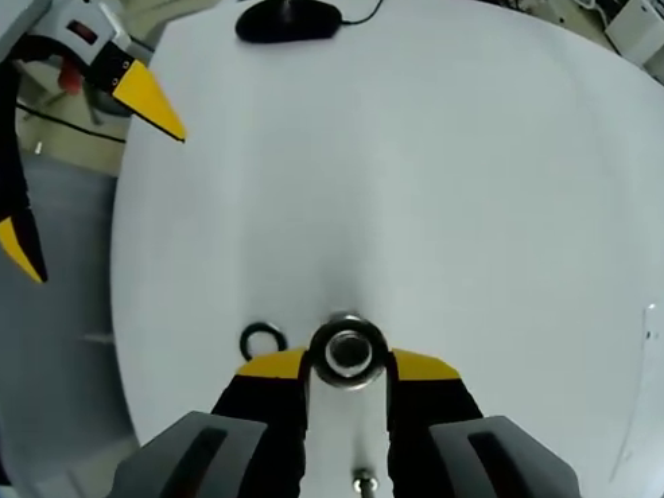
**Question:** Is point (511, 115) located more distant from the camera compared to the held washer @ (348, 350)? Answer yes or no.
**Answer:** Yes

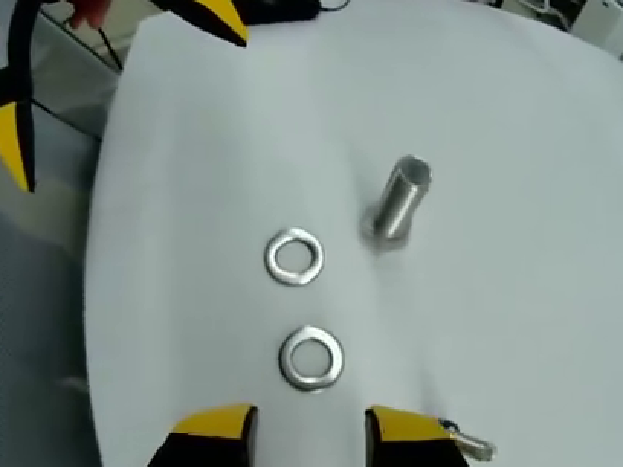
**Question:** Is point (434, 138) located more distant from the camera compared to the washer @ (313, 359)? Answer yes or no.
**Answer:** Yes

